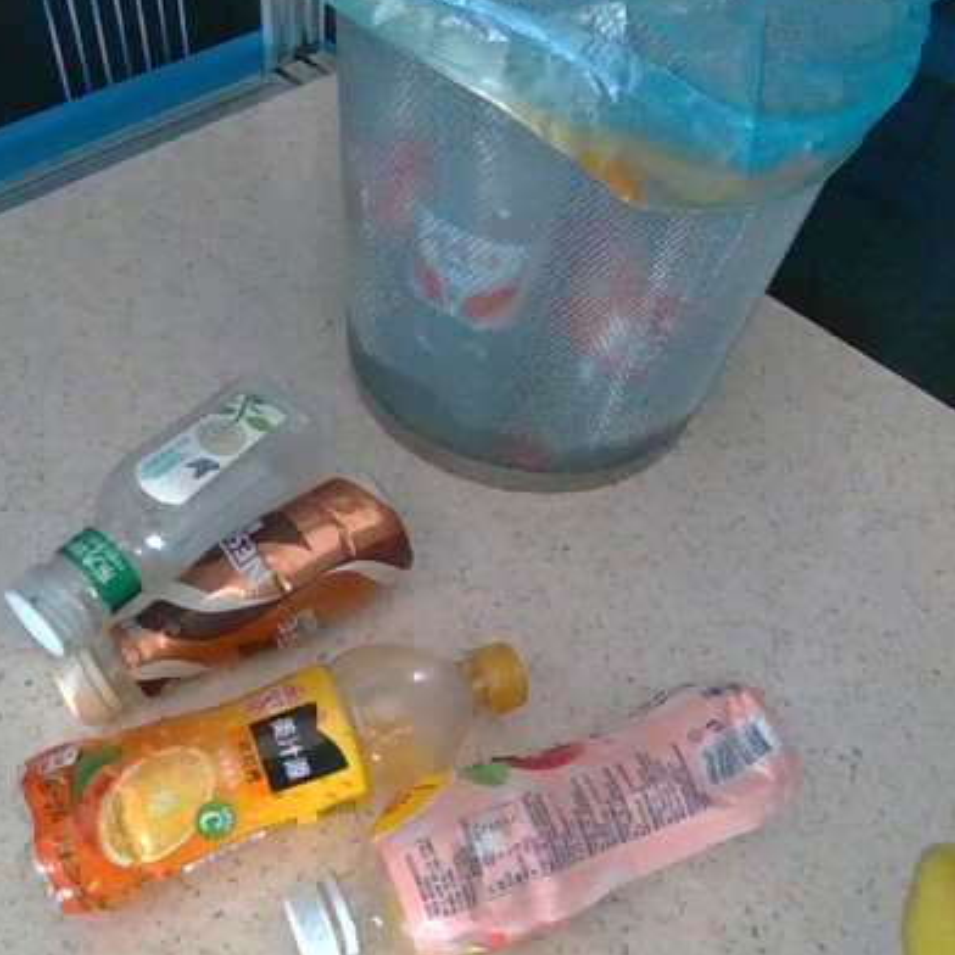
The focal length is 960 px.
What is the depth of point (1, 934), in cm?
37.0
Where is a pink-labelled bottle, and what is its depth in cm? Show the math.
Location: (498, 849)
Edges: (290, 925), (790, 747)
Apparent size = sqrt((790 - 290)^2 + (925 - 747)^2) = 531 px
Real size ≈ 20.6 cm
Distance from the camera = focal length * real size / apparent size = 960 * 20.6 / 531 = 37.2 cm
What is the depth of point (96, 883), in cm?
34.2
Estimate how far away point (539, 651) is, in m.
0.465
